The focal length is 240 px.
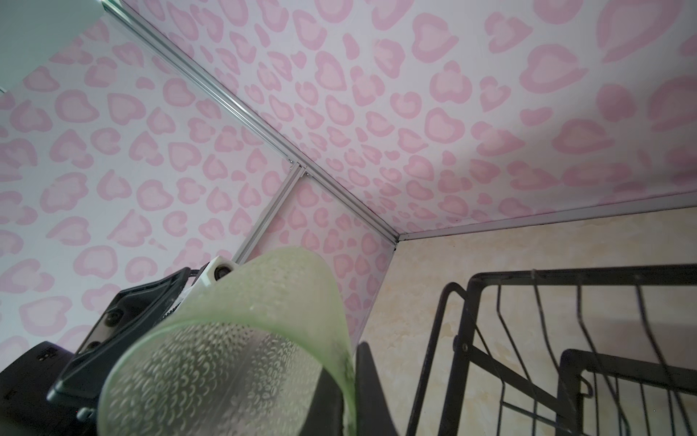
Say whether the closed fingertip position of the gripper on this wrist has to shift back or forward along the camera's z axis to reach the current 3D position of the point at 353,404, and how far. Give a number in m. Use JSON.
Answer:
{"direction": "back", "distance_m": 0.026}

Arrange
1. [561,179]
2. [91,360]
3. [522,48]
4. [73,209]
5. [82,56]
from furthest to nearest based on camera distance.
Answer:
[82,56] → [73,209] → [561,179] → [522,48] → [91,360]

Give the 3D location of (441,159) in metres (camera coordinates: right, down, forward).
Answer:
(0.197, -0.115, 0.502)

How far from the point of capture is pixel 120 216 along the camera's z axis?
1.808 ft

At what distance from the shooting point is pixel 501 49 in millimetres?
313

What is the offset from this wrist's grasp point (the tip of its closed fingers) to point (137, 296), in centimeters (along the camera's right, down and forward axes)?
(-15.1, 0.2, 8.2)

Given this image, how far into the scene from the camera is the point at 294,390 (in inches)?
4.60

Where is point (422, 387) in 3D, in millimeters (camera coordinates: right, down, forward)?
(51, 105, 162)

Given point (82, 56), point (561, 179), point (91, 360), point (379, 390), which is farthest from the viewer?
point (82, 56)

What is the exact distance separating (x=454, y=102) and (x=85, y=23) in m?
0.826

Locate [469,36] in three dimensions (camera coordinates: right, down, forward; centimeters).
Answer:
(16.2, -22.4, 31.9)

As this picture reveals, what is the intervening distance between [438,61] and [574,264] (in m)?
0.358

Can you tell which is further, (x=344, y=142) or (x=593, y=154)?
(x=344, y=142)

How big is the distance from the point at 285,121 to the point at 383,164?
28.5cm

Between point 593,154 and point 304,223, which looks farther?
point 304,223

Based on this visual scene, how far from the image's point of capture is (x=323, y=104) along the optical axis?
543mm

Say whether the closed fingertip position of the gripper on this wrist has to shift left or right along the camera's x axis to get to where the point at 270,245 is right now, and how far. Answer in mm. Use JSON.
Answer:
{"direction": "left", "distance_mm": 214}

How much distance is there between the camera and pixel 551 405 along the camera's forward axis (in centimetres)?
23.8

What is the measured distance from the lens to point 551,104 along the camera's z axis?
0.332 metres

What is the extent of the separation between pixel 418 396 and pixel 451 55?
0.391 metres

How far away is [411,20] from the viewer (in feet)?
1.110

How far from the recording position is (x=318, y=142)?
2.156 ft

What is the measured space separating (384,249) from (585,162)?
0.575 meters

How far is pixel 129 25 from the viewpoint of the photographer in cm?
58.0

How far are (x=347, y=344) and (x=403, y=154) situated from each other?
0.502 m

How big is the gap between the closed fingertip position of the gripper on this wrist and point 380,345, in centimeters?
58.0

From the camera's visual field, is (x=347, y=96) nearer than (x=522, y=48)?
No
